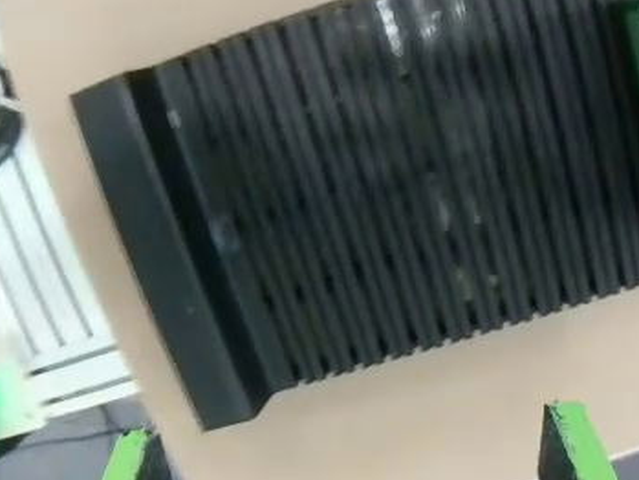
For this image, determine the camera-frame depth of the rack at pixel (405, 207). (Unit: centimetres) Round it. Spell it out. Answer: Thirty-one centimetres
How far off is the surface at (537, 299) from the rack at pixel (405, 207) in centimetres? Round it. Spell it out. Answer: Eight centimetres
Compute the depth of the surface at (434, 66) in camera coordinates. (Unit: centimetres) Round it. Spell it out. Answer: Twenty-nine centimetres
